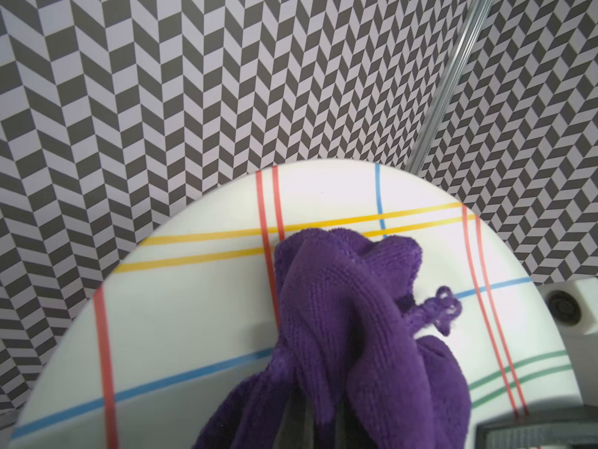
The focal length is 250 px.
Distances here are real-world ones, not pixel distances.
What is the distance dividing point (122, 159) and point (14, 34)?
133 millimetres

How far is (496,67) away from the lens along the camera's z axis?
55.4 cm

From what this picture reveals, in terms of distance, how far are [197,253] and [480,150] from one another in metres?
0.71

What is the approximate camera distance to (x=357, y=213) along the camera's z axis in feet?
0.38

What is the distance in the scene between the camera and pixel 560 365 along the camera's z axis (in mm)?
127

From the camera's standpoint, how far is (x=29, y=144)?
11.18 inches

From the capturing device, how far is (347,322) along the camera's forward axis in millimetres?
79

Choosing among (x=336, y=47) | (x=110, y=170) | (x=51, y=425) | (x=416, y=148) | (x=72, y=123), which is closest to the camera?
(x=51, y=425)

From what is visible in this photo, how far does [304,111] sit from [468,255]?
0.38 meters

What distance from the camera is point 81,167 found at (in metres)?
0.32

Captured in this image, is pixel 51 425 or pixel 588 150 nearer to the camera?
pixel 51 425

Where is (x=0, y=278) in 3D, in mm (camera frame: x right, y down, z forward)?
(-391, 67, 322)

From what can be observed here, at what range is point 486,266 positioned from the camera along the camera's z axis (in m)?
0.13

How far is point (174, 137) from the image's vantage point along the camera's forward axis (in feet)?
1.17

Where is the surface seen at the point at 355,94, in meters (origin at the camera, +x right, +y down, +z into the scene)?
(0.109, -0.231, 0.485)

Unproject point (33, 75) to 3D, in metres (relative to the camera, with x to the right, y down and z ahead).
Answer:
(-0.276, -0.144, 0.263)

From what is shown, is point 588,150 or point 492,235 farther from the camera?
point 588,150

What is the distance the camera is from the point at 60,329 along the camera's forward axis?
39.5 cm

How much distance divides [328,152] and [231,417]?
1.630 ft

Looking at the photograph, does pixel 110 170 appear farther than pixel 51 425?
Yes

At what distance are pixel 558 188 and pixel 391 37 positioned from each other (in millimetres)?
431

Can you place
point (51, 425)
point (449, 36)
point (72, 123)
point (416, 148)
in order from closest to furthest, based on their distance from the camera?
point (51, 425), point (72, 123), point (449, 36), point (416, 148)

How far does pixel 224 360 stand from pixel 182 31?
1.179ft
